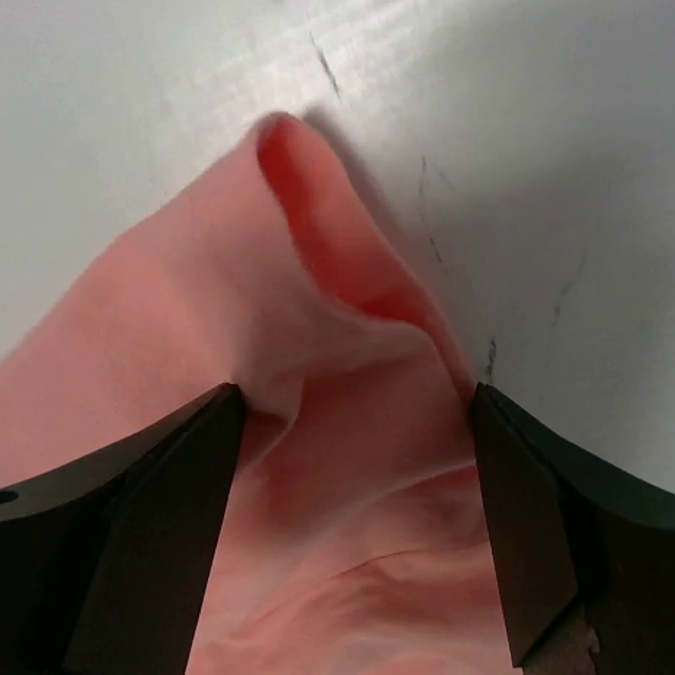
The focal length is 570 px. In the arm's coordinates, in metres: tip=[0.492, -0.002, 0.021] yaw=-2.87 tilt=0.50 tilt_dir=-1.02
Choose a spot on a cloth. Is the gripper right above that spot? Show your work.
Cloth: pixel (262, 282)
Where the gripper would land: (357, 397)
Offset right in the picture ≈ -0.021 m
Offset up in the picture ≈ 0.034 m
Picture right, in the arm's axes = (cos(yaw), sin(yaw)) = (cos(-2.87), sin(-2.87)) = (-0.963, -0.268)
Picture up, in the arm's axes = (-sin(yaw), cos(yaw)) = (0.268, -0.963)
Move = offset right × picture right + offset up × picture up = -0.021 × (-0.963, -0.268) + 0.034 × (0.268, -0.963) = (0.029, -0.027) m
New position = tip + move = (0.492, -0.002) + (0.029, -0.027) = (0.521, -0.029) m
Length of the move = √(0.029² + (-0.027)²) = 0.040 m
Lined up (within 0.02 m)? 0.040 ≥ 0.02, so no
